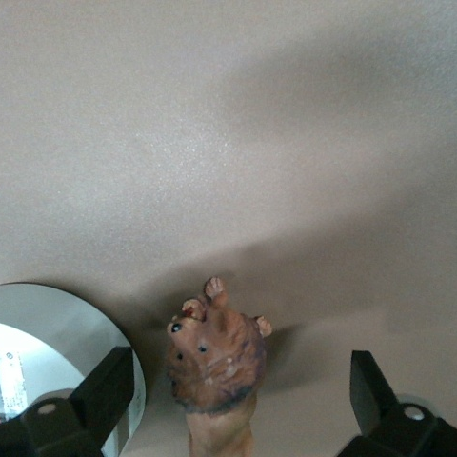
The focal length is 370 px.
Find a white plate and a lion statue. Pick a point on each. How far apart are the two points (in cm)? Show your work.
White plate: at (49, 324), depth ~ 16.7 cm
Lion statue: at (218, 357), depth ~ 11.6 cm
Offset in the image plane ~ 8.4 cm
Depth offset = 16.7 - 11.6 = 5.1 cm
Total distance = sqrt(offset in the image plane**2 + depth offset**2) = sqrt(8.4**2 + 5.1**2) = 9.8 cm
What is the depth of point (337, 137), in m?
0.16
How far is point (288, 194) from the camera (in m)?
0.17
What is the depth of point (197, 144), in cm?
16.5
